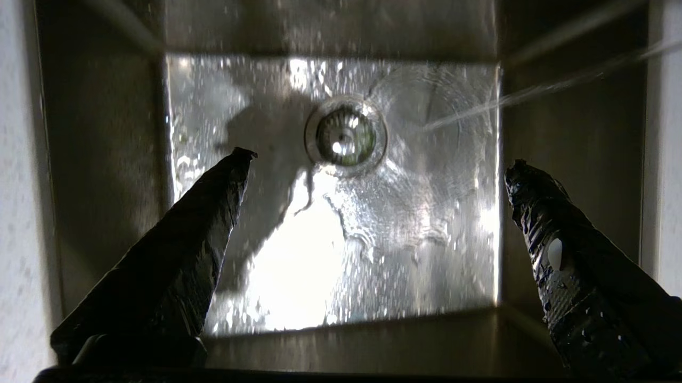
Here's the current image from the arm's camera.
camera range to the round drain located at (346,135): 19 inches
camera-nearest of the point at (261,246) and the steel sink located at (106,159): the steel sink located at (106,159)
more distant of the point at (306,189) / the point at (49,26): the point at (306,189)
